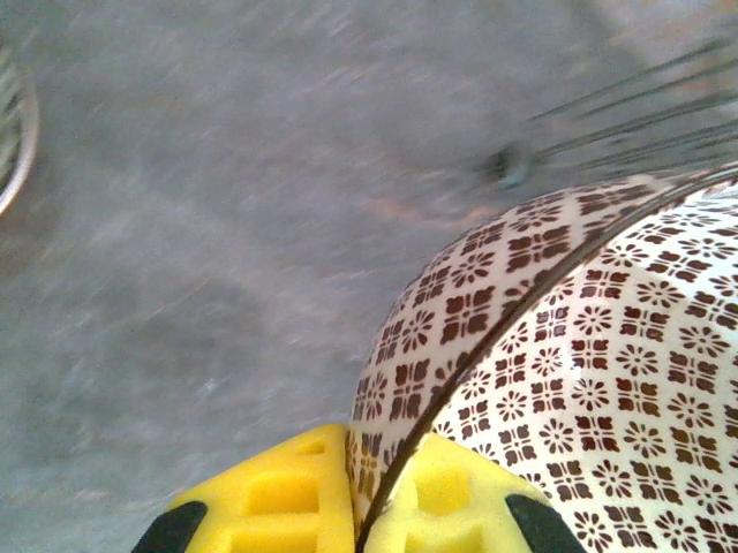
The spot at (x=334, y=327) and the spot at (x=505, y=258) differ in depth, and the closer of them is the spot at (x=505, y=258).
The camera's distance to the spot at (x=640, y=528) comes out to 0.123 m.
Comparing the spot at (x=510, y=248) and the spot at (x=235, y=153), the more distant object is the spot at (x=235, y=153).
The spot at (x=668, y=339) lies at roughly 0.120 m from the camera.
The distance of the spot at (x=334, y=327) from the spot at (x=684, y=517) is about 0.198 m.
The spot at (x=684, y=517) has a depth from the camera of 0.119 m.
